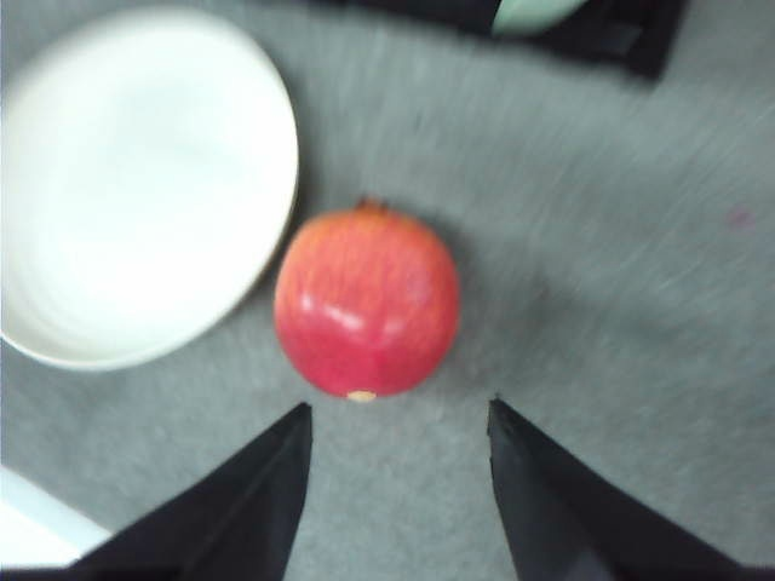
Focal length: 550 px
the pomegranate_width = 73 millimetres
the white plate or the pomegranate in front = the pomegranate
